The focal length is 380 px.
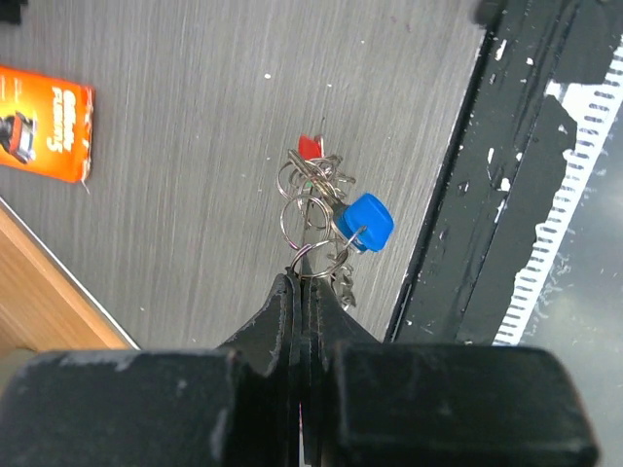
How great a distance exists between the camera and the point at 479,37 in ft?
1.138

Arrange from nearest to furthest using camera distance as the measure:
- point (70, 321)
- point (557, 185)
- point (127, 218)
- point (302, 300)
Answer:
point (302, 300) → point (557, 185) → point (127, 218) → point (70, 321)

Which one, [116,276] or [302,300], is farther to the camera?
[116,276]

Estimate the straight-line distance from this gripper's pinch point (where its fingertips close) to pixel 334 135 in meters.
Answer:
0.263

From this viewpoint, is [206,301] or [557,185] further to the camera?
[206,301]

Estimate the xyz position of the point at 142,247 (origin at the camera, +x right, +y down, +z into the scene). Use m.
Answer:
(-0.195, 0.014, 0.438)

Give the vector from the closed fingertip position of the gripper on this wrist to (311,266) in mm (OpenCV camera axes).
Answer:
(3, -7, -11)

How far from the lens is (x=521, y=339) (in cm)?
41.4

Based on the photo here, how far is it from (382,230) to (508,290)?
311 mm

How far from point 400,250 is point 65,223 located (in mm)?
383

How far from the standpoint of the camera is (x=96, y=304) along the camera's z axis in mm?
462

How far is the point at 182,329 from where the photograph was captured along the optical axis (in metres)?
0.460

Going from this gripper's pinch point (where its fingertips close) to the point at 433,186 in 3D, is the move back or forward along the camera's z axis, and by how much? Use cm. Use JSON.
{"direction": "forward", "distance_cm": 23.5}

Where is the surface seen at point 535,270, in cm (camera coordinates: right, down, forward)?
(23.2, 3.7, 39.3)

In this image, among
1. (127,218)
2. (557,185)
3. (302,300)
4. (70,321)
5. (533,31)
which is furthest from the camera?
(70,321)

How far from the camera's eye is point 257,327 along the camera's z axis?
3.52 inches

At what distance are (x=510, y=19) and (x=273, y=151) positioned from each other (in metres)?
0.250

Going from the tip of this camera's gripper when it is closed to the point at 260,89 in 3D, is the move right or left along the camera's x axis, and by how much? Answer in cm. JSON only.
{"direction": "left", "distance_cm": 4.8}

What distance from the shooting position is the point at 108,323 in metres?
0.459

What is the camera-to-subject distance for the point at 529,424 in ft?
0.099

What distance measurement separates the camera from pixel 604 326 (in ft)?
1.313

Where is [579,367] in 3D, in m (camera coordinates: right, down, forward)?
(0.294, 0.145, 0.415)

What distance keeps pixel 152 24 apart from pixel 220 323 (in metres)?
0.326

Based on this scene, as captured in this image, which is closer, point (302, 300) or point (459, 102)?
point (302, 300)

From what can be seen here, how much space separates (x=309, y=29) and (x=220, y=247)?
24.1 cm

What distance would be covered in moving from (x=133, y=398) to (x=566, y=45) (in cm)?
43.3

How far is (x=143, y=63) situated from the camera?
38.5cm
